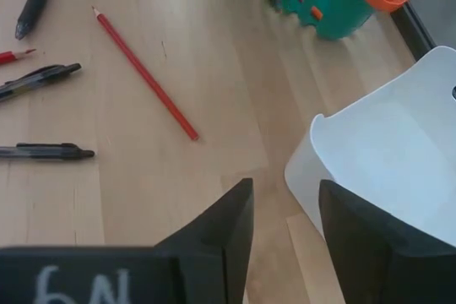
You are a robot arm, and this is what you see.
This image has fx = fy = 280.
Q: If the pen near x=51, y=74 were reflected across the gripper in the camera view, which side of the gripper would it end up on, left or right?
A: Right.
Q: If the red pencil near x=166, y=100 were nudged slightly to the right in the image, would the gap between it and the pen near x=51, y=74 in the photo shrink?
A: No.
